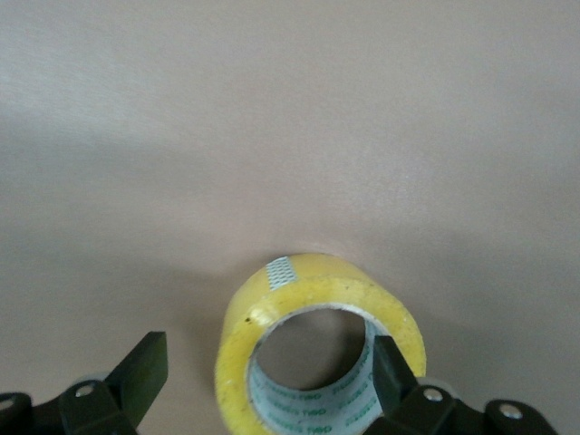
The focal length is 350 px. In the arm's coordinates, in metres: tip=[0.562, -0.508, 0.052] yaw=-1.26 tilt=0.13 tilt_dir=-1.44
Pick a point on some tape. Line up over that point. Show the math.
Tape: at (272, 314)
Spot straight below the gripper: (269, 344)
Error right in the picture ≈ 0.002 m
Error up in the picture ≈ 0.016 m
Picture right, in the arm's axes = (cos(yaw), sin(yaw)) = (cos(-1.26), sin(-1.26)) = (0.306, -0.952)
Picture up, in the arm's axes = (-sin(yaw), cos(yaw)) = (0.952, 0.306)
Move = error right × picture right + error up × picture up = 0.002 × (0.306, -0.952) + 0.016 × (0.952, 0.306) = (0.016, 0.003) m
Target = tip + move = (0.562, -0.508) + (0.016, 0.003) = (0.578, -0.505) m
Length of the move = √(0.016² + 0.003²) = 0.016 m
Lined up before the move (within 0.02 m)? 0.016 < 0.02, so yes
